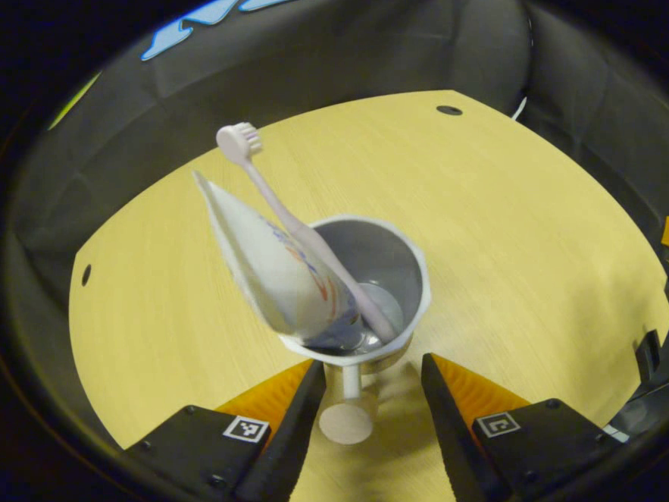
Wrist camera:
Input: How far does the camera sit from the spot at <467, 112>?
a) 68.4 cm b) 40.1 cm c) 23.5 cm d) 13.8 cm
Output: b
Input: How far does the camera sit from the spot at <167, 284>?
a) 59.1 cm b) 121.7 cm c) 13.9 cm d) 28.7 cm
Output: d
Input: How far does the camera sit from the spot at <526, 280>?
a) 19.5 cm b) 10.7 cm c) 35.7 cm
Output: a
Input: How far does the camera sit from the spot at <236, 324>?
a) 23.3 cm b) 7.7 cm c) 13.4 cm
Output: a
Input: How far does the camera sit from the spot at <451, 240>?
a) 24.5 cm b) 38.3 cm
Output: a
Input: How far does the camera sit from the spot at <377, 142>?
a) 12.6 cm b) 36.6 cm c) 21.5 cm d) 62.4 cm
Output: b
